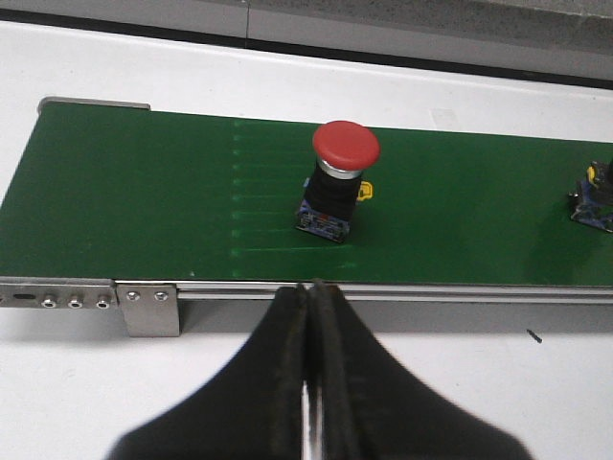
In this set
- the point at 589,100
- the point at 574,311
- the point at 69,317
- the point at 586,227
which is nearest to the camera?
the point at 69,317

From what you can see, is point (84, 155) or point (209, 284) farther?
point (84, 155)

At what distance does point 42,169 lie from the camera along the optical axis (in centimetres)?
31.3

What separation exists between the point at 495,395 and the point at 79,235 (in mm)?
298

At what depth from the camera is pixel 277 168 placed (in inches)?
13.65

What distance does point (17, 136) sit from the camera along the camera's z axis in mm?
415

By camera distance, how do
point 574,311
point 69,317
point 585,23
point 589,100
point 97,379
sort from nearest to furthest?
point 97,379
point 69,317
point 574,311
point 585,23
point 589,100

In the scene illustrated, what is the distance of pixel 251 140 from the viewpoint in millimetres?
360

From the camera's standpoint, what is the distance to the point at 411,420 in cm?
6.4

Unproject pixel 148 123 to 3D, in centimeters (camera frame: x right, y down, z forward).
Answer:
(-11.9, -6.4, 35.5)

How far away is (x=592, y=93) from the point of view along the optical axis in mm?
608

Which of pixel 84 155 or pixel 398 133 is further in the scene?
pixel 398 133

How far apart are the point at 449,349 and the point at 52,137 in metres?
0.325

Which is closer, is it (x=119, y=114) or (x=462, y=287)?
(x=462, y=287)

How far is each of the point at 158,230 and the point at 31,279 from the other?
73mm

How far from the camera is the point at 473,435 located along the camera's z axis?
6.1cm

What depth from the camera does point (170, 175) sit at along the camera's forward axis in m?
0.326

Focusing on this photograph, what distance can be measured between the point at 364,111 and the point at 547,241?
24.3 cm

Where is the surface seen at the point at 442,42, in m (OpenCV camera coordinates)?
(0.161, -0.197, 0.561)

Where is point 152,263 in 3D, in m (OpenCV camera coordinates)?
(-0.092, 0.032, 0.281)

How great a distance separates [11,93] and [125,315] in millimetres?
284

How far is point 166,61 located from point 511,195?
0.375 metres

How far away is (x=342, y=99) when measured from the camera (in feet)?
1.708
